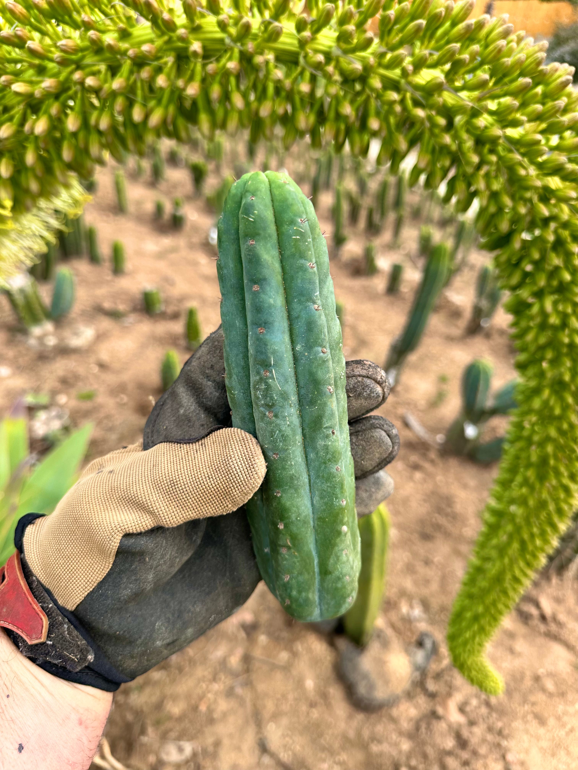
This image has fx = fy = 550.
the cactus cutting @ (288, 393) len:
24.8 cm.
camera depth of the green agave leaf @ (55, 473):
55.2 cm.
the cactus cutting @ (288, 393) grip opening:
6.3 cm.
